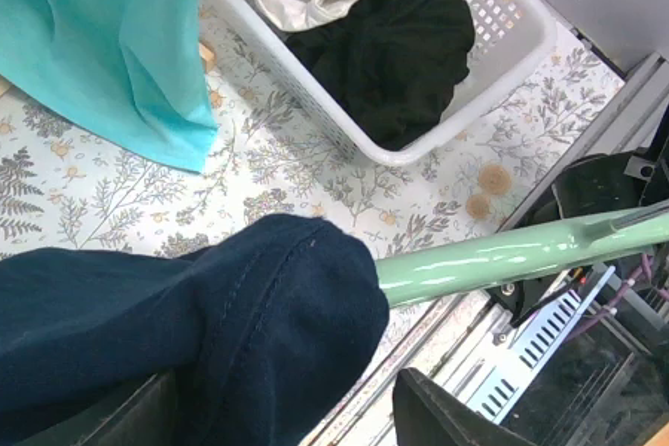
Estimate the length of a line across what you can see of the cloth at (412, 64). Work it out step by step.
Real size ≈ 14.2 cm
Endpoints: (357, 3), (448, 105)
Size in pixels = √((448 − 357)² + (105 − 3)²) = 137 px
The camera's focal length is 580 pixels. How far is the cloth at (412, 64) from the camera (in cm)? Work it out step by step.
Depth = focal length × real size ÷ size in pixels = 580 × 14.2 ÷ 137 = 60.1 cm
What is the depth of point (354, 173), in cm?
62.6
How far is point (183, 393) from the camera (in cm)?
13.7
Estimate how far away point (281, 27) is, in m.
0.588
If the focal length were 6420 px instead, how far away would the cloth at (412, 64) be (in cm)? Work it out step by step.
Depth = focal length × real size ÷ size in pixels = 6420 × 14.2 ÷ 137 = 665.4 cm
